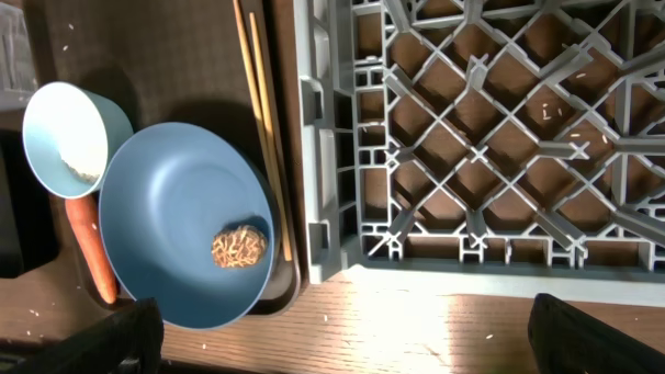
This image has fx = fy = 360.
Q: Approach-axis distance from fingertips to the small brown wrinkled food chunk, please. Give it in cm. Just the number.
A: 22.7
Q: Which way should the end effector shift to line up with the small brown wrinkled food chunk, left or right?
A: left
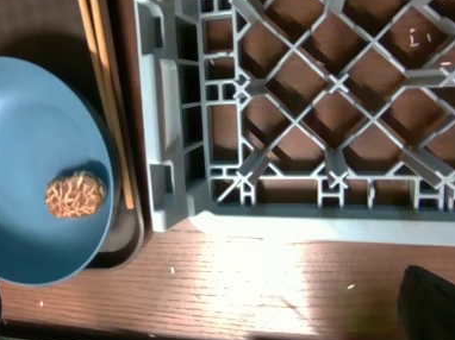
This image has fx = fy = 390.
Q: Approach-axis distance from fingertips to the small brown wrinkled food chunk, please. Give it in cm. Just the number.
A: 22.5
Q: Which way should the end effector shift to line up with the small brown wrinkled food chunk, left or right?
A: left
